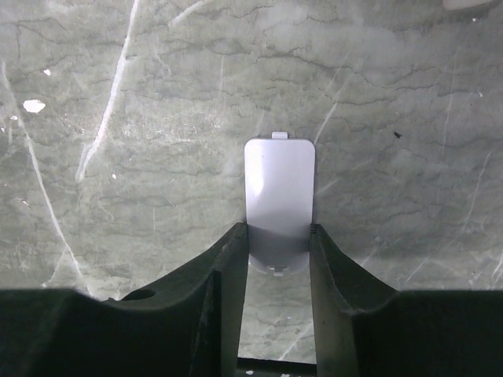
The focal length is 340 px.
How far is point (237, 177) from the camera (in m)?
0.141
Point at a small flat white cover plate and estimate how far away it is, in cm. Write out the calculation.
Location: (279, 177)
Edge pixels: (246, 203), (313, 203)
Size in pixels = 313 - 246 = 67 px
Actual size: about 2.8 cm
Depth = focal length * actual size / size in pixels = 340 * 2.8 / 67 = 14.2 cm
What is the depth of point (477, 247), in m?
0.155
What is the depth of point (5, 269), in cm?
16.7
